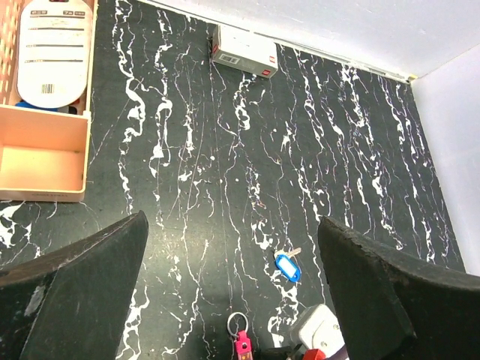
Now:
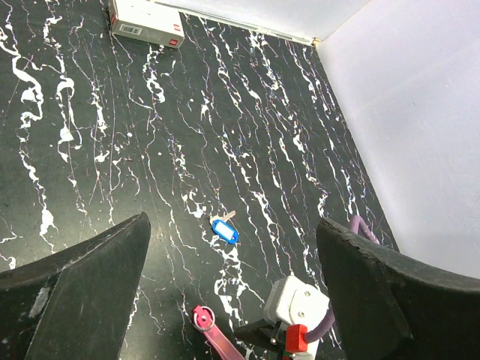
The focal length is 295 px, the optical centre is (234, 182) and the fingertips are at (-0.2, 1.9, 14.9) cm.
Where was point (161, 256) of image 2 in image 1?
[223, 281]
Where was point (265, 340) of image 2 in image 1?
out of view
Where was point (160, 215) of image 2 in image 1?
[227, 241]
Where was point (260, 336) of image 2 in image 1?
out of view
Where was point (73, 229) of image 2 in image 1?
[149, 240]
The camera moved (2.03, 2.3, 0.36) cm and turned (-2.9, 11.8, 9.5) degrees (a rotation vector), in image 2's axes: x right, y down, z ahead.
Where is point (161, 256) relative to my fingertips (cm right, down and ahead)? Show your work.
Match in image 1: (223, 281)
Lens distortion: small
Without the rotation = (223, 281) rotated by (2.9, -11.8, -9.5) degrees = (177, 272)
Shift in x = 177 - 161 = 16 px
Pixels from centre = 177 - 234 = -57 px
Depth = (focal length * move right - pixels from centre * move ahead) / shift = (295 * 2.03 - (-57) * 0.36) / 16 = (598.85 - (-20.52)) / 16 = 619.37 / 16 = 38.7 cm
Right of the camera = (x - centre x) * depth / focal length = (161 - 234) * 38.7 / 295 = -9.6 cm
Down from the camera = (y - centre y) * depth / focal length = (256 - 182) * 38.7 / 295 = 9.7 cm
From the fingertips = (right, down, depth) - fingertips = (-9.6, 9.7, 38.7) - (-0.2, 1.9, 14.9) = (-9.4, 7.8, 23.8) cm
Would closing now pinch that exact spot? no
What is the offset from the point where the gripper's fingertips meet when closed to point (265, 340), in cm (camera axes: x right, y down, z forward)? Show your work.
Match in image 1: out of view, so can't triangulate
Depth by eye ~ 34.7 cm
Right of the camera ~ 3.6 cm
Down from the camera ~ 18.8 cm
From the fingertips = (right, down, depth) - fingertips = (3.6, 18.8, 34.7) - (-0.2, 1.9, 14.9) = (3.8, 16.9, 19.8) cm
Would closing now pinch that exact spot? no
